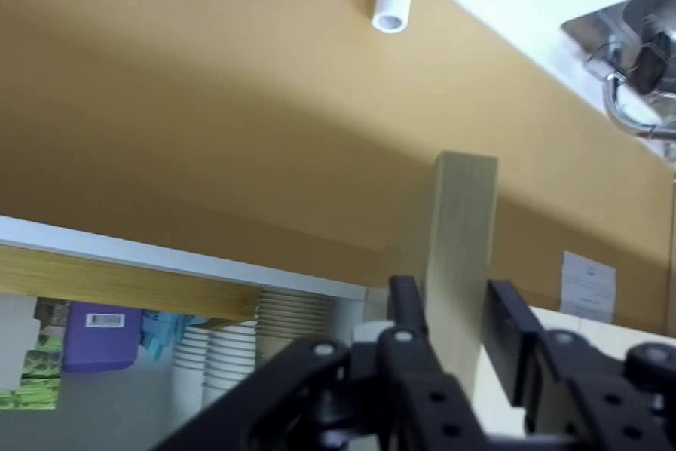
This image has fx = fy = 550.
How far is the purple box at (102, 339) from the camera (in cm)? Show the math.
Real span ≈ 6.7 cm
Endpoints: (66, 336), (138, 343)
Apparent span = sqrt((138 - 66)^2 + (343 - 336)^2) = 72 px
Distance = focal length * real span / apparent span = 550 * 6.7 / 72 = 51.2 cm
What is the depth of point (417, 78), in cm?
105.7
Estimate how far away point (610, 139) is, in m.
1.614
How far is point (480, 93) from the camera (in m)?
1.193
